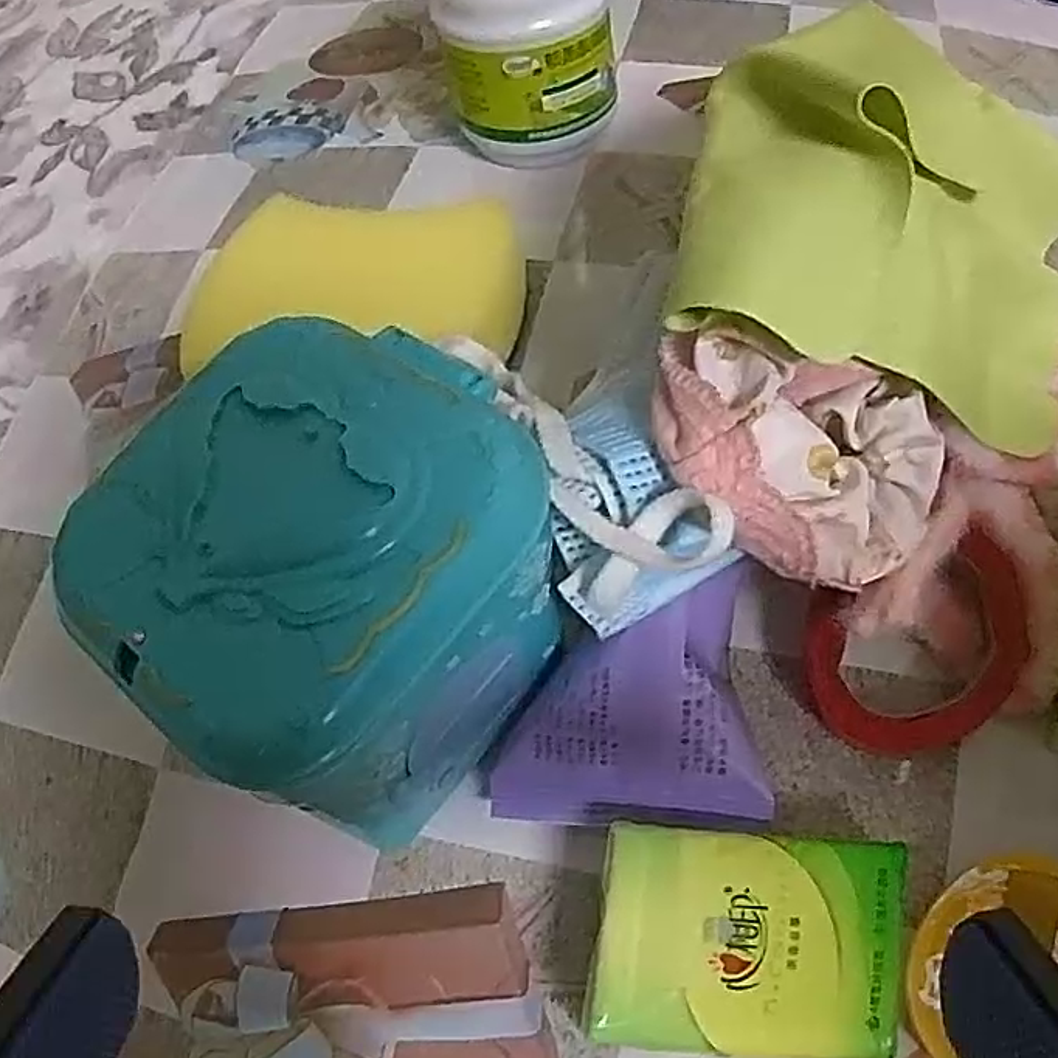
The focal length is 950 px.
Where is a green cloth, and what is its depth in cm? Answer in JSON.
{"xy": [877, 211], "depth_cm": 15.5}
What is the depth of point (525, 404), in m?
0.195
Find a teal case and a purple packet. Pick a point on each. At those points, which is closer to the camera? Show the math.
Teal case: at (307, 562), depth ≈ 14.3 cm
Purple packet: at (635, 729), depth ≈ 18.9 cm
Depths: 14.3 < 18.9
Closer to the camera: teal case
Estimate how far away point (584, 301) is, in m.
0.270
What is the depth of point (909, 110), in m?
0.155
